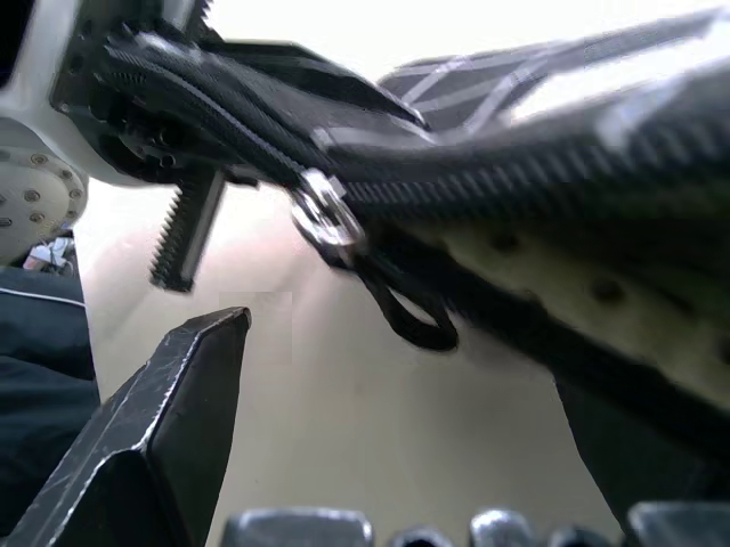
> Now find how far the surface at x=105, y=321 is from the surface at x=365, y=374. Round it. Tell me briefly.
The distance from the surface at x=365, y=374 to the surface at x=105, y=321 is 17 centimetres.
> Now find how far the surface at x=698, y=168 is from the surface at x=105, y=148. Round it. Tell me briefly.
The distance from the surface at x=105, y=148 to the surface at x=698, y=168 is 13 centimetres.
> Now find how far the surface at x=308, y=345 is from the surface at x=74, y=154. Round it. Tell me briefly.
The distance from the surface at x=74, y=154 to the surface at x=308, y=345 is 9 centimetres.
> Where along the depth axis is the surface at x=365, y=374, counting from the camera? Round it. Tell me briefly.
From where the picture was taken, the surface at x=365, y=374 is about 13 centimetres away.
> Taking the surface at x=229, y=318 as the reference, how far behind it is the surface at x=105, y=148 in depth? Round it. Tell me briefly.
With the surface at x=229, y=318 set to zero depth, the surface at x=105, y=148 sits at 4 centimetres.
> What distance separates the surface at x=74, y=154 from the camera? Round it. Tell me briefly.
Looking through the camera, the surface at x=74, y=154 is about 12 centimetres away.
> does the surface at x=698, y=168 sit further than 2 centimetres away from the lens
yes
